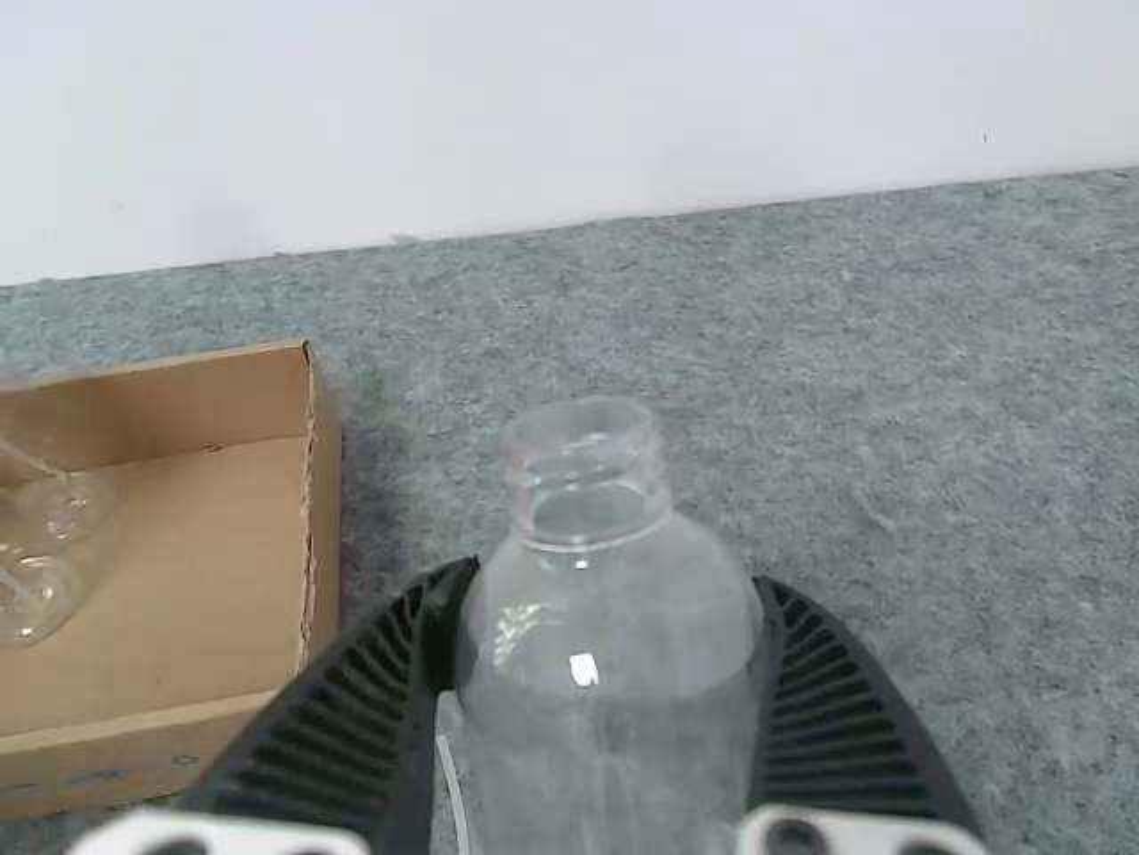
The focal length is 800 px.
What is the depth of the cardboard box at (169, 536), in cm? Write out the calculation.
Actual size: about 16.4 cm
Edge pixels: (169, 360), (169, 791)
Size in the image = 791 - 360 = 431 px
Depth = focal length * actual size / size in the image = 800 * 16.4 / 431 = 30.4 cm
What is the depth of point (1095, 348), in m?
0.398
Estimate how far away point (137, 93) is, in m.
0.395
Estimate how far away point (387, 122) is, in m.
0.421
